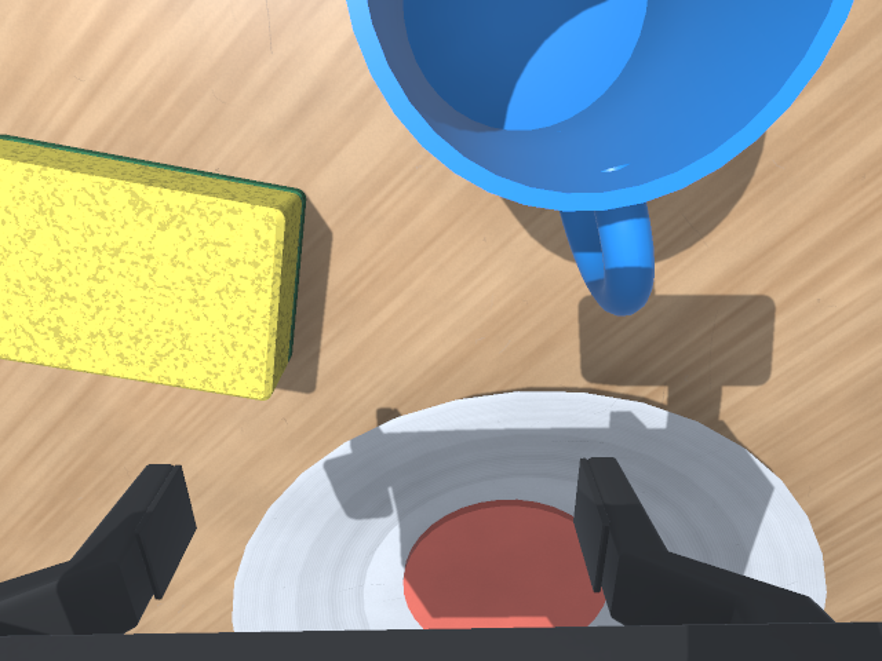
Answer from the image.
Question: Does the direction the gripper faces take it within 5 cm of the plate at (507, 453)?
Options: No | Yes
Answer: No

Question: Forward gap along the gripper's axis between gripper tips and the mug?
Options: 19 cm | 10 cm
Answer: 10 cm

Question: how far left or right do the fingers have to go to be in line with the sponge
Options: left by 7 cm | right by 7 cm
Answer: left by 7 cm

Question: Which direction, left or right, aligns the end effector with the mug?
Options: left | right
Answer: right

Question: sideways offset the coaster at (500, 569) vs gripper
Options: left by 4 cm | right by 4 cm
Answer: right by 4 cm

Question: Which do the jaws come closer to, the spot at (805, 320) or the spot at (148, 333)?
Options: the spot at (148, 333) | the spot at (805, 320)
Answer: the spot at (148, 333)

